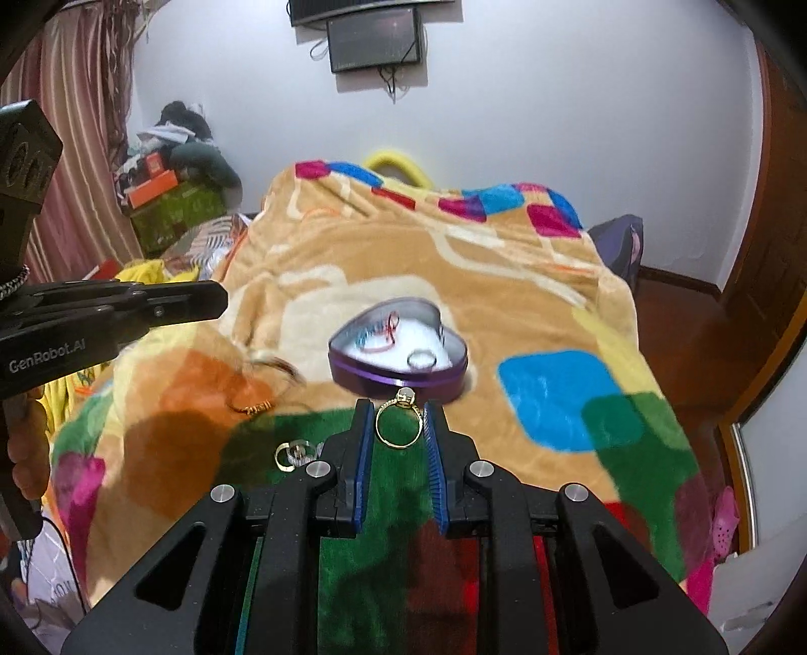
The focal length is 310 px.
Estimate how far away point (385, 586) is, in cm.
11.9
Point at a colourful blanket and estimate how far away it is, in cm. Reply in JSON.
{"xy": [561, 401], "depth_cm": 20.5}
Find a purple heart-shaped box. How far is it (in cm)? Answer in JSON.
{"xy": [362, 378], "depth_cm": 21.4}
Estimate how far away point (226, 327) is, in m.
0.291
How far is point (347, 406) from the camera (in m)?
0.223
